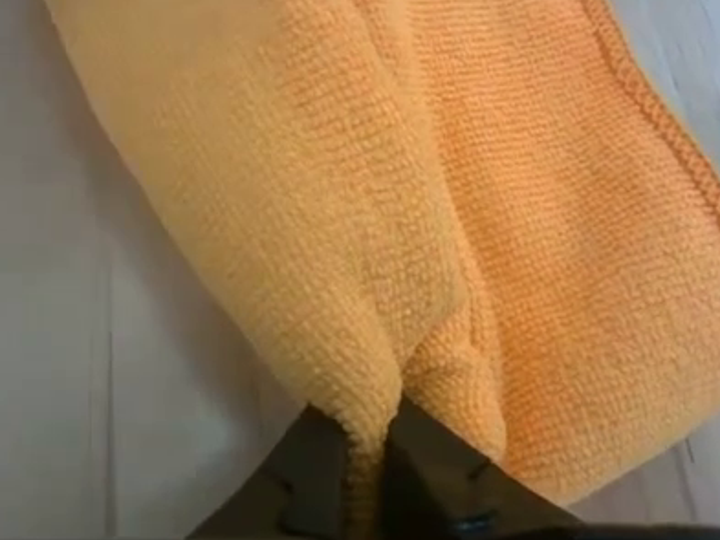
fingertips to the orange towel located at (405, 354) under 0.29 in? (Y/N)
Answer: N
